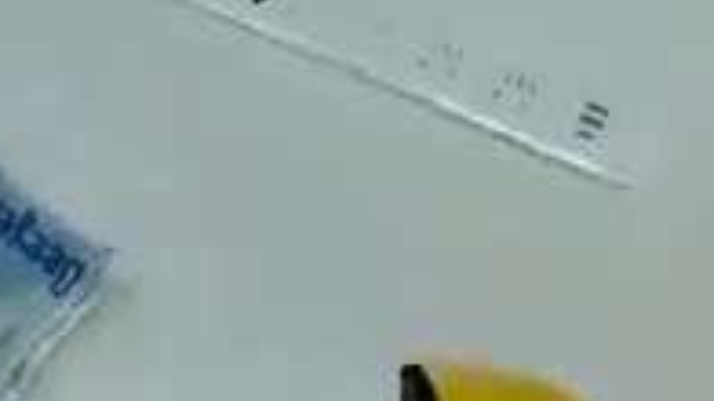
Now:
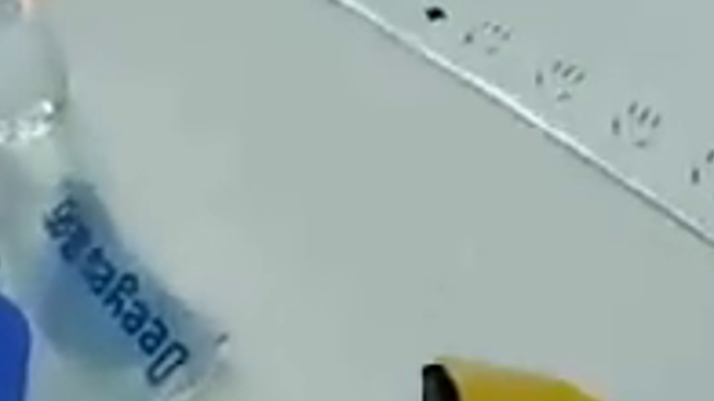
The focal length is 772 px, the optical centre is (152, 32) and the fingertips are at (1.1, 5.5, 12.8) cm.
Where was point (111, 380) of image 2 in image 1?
[23, 299]
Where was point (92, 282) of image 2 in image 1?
out of view
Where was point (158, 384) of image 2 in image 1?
[62, 296]
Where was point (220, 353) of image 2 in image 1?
[111, 263]
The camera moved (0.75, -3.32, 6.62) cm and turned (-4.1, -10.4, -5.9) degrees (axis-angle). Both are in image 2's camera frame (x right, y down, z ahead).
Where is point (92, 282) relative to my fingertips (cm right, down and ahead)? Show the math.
In image 1: out of view, so can't triangulate
Estimated depth: about 26.2 cm
Right of the camera: about -2.1 cm
Down from the camera: about 8.8 cm
From the fingertips = (right, down, depth) - fingertips = (-2.1, 8.8, 26.2) - (1.1, 5.5, 12.8) = (-3.2, 3.3, 13.4) cm
Is that point where the fingertips would close? no
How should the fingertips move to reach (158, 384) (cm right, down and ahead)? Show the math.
In image 1: (62, 296)
Lens distortion: too large to triangulate
Estimated depth: about 23.1 cm
Right of the camera: about 0.2 cm
Down from the camera: about 11.4 cm
From the fingertips = (right, down, depth) - fingertips = (0.2, 11.4, 23.1) - (1.1, 5.5, 12.8) = (-0.9, 5.9, 10.3) cm
Is that point where the fingertips would close? no
